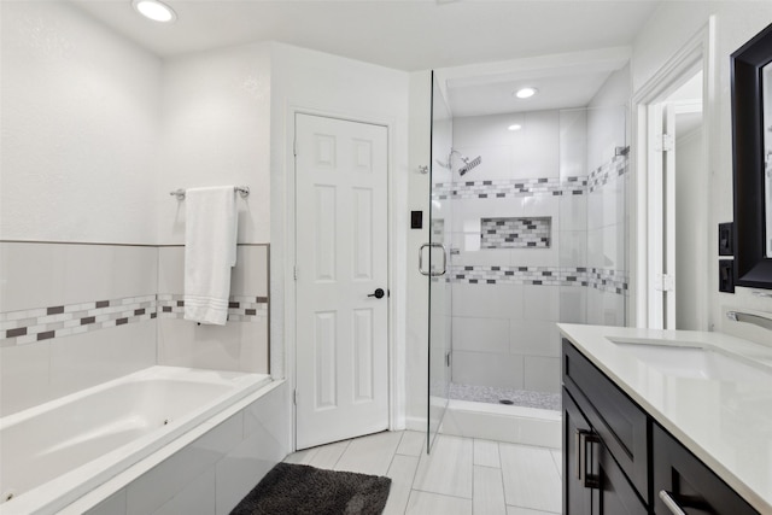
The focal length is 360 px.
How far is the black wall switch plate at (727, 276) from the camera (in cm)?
127.1
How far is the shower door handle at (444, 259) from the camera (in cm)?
202.5
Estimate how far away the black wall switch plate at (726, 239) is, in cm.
126.0
